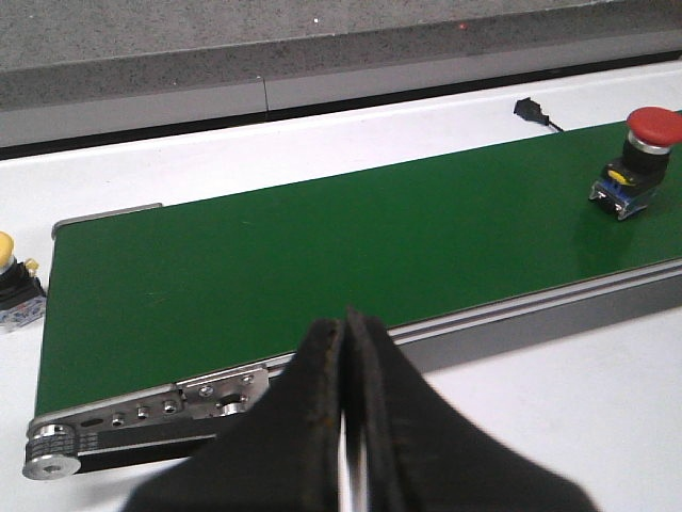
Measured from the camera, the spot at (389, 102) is 620mm away.
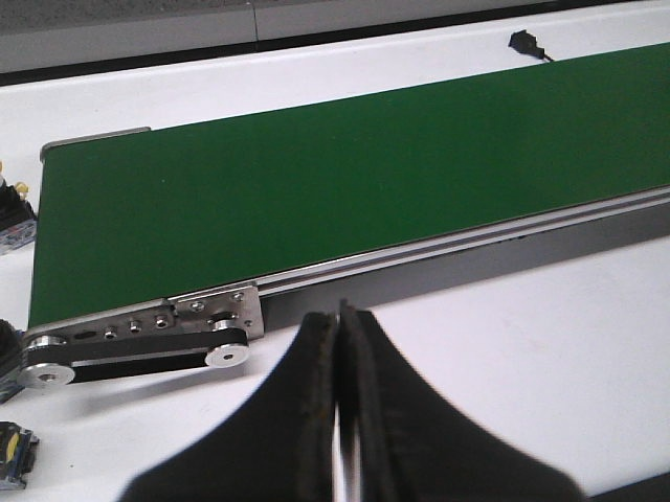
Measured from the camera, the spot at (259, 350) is 358mm away.
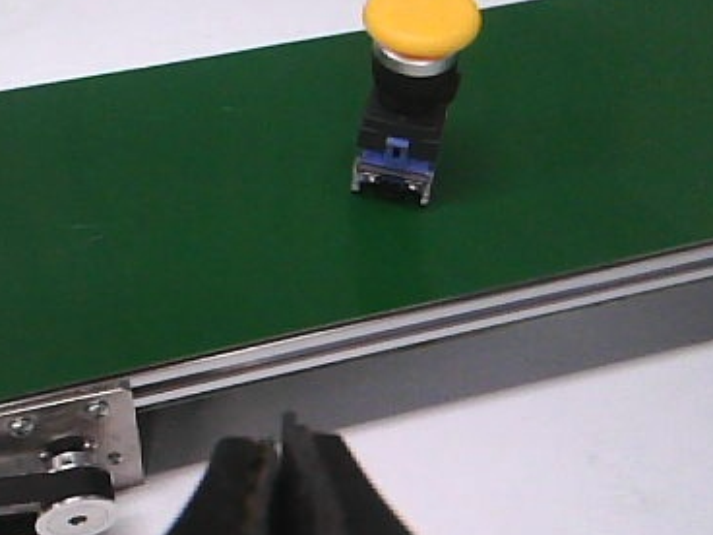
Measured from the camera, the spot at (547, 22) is 433mm away.
